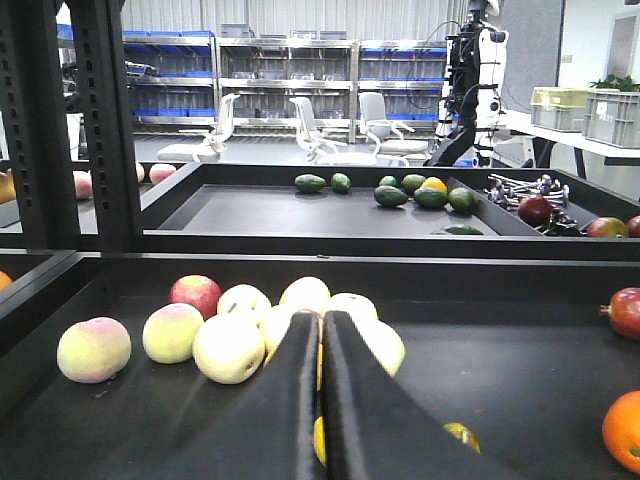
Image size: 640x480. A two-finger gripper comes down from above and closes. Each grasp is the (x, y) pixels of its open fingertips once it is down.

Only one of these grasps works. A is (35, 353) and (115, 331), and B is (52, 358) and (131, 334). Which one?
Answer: B

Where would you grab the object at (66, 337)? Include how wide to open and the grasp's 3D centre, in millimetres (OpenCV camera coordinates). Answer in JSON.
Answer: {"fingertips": [[52, 357], [132, 335]], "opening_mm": 90, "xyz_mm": [-271, 148, 608]}

